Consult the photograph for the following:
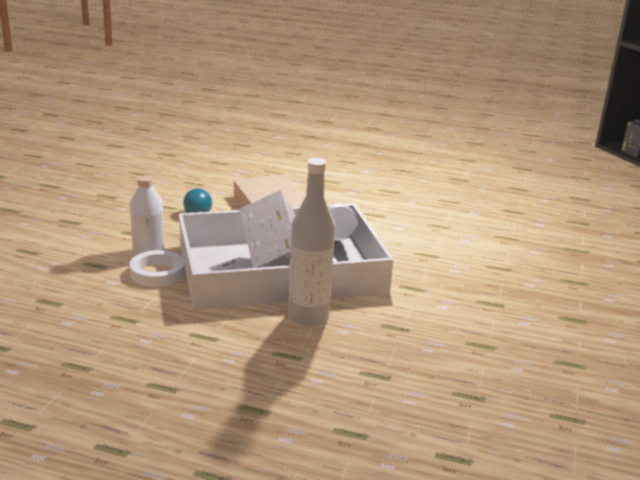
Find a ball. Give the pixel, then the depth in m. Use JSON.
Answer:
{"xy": [197, 201], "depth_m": 1.790}

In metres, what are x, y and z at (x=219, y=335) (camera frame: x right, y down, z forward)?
(-0.175, 0.167, 1.408)

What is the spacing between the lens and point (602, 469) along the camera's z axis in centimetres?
115.3

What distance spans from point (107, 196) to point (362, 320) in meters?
0.766

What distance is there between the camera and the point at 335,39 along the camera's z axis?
351.2 centimetres

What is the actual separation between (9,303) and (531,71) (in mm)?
2348

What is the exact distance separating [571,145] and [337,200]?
33.91 inches

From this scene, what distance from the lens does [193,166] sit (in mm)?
2107

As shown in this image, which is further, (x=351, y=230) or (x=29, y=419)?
(x=351, y=230)

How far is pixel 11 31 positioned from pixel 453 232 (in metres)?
2.341

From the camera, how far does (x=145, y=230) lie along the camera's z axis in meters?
1.603

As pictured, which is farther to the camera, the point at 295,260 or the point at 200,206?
the point at 200,206

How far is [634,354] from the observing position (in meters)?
1.422

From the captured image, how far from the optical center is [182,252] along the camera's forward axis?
5.392 feet

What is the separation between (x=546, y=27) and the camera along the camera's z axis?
3985 mm

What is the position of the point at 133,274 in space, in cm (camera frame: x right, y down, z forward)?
(-35.9, 6.6, 155.4)

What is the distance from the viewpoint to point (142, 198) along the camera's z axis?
1.583 m
